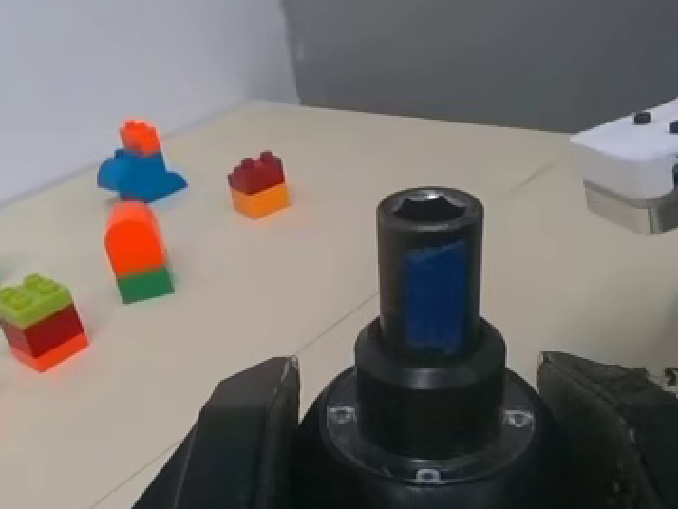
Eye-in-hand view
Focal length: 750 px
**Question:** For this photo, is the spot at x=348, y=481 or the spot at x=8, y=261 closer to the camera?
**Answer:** the spot at x=348, y=481

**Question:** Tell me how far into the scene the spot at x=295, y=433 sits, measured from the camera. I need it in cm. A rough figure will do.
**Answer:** 9 centimeters

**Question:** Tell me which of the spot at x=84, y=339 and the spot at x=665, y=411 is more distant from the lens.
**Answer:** the spot at x=84, y=339

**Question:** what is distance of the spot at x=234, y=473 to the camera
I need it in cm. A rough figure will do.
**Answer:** 7 centimeters

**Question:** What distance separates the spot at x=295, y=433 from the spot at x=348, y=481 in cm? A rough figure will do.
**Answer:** 1 centimeter

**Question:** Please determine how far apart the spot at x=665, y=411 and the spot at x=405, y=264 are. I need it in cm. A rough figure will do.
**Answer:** 3 centimeters

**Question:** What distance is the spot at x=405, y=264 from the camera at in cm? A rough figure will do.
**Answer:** 7 centimeters

